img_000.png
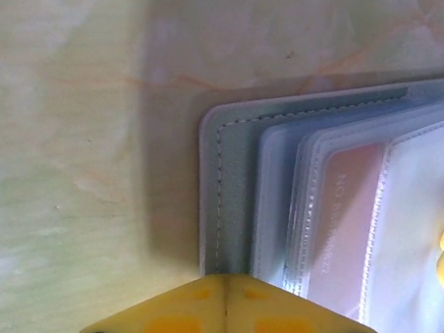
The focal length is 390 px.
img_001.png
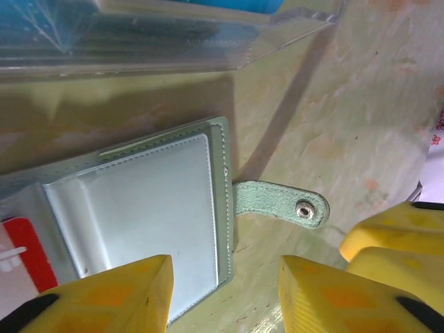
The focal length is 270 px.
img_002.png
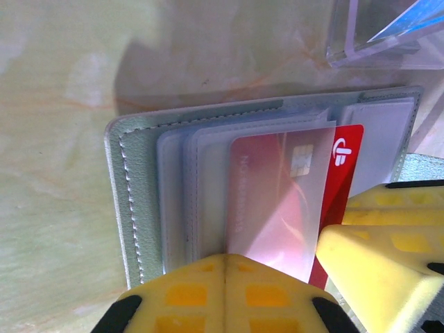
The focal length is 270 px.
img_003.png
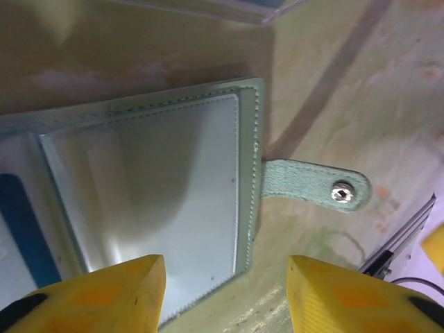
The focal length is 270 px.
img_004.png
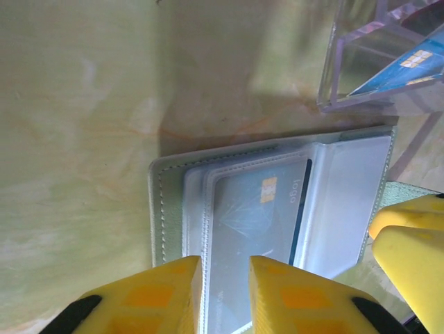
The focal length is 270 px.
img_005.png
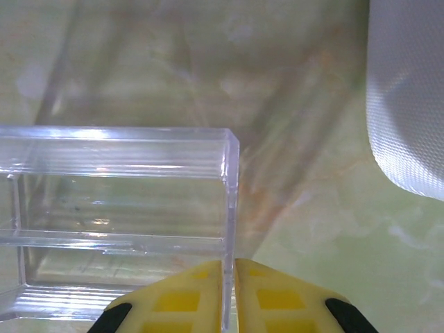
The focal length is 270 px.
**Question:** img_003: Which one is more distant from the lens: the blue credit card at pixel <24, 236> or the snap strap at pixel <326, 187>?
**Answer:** Comparing the blue credit card at pixel <24, 236> with the snap strap at pixel <326, 187>, the object at greater depth is the snap strap.

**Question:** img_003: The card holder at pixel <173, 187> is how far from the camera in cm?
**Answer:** The scene depth at the card holder at pixel <173, 187> is 9.4 centimeters.

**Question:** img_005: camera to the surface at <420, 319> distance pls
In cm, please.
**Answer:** The range from the camera to the surface at <420, 319> is 13.5 centimeters.

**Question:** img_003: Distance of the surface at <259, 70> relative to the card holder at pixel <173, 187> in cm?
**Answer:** The real-world distance between the card holder at pixel <173, 187> and the surface at <259, 70> is approximately 5.7 centimeters.

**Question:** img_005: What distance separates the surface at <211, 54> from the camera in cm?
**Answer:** The estimated depth of the surface at <211, 54> from the camera is 11.8 centimeters.

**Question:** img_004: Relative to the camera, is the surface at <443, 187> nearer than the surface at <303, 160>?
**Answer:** No.

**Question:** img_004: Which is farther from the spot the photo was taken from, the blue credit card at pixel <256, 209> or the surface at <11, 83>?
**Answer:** From the camera's viewpoint, the farther of the blue credit card at pixel <256, 209> and the surface at <11, 83> is the blue credit card at pixel <256, 209>.

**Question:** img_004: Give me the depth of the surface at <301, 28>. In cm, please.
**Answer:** Seen from the camera, the surface at <301, 28> lies at a depth of 10.9 centimeters.

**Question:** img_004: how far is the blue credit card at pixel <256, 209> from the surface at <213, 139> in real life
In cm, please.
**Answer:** The direct distance between the surface at <213, 139> and the blue credit card at pixel <256, 209> works out to 3.5 centimeters.

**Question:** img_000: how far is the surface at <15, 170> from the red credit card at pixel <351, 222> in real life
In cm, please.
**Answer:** In the real scene, the red credit card at pixel <351, 222> and the surface at <15, 170> are separated by 7.7 centimeters, point to point.

